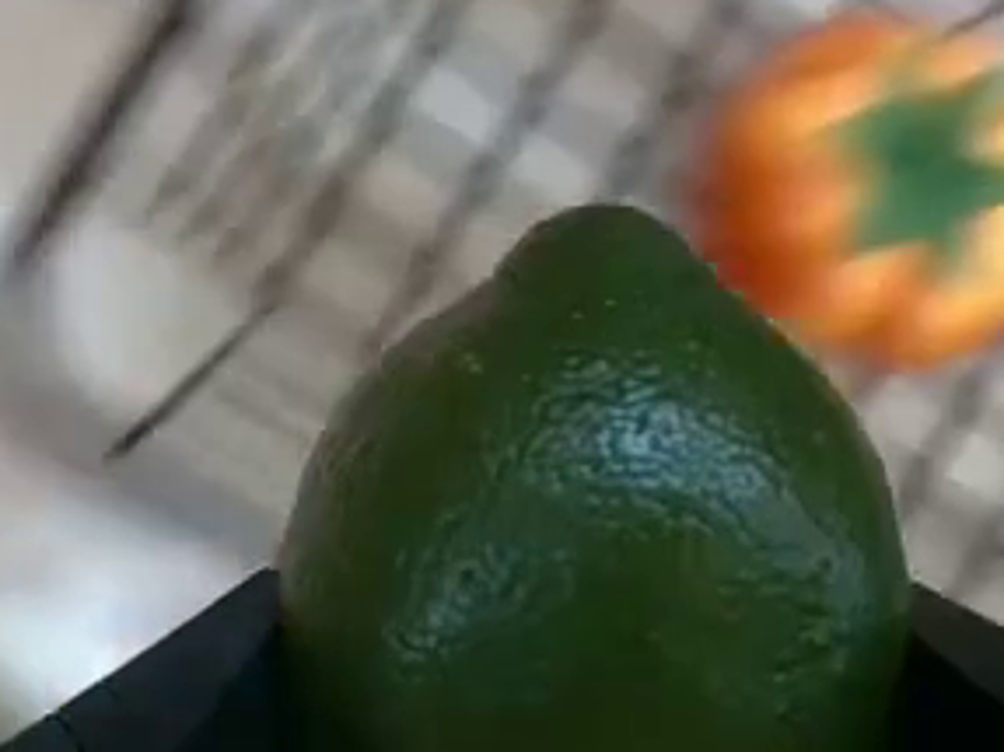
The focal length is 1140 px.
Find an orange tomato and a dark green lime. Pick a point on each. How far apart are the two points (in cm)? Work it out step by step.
Orange tomato: at (883, 187), depth: about 23.2 cm
Dark green lime: at (592, 638), depth: about 8.2 cm
Difference across the image: about 9.8 cm
Depth difference = 23.2 - 8.2 = 15.0 cm
Distance = sqrt(difference across the image^2 + depth difference^2) = sqrt(9.8^2 + 15.0^2) = 17.9 cm
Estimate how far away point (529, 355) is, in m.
0.087
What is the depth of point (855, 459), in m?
0.092
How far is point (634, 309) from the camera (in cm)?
8.9
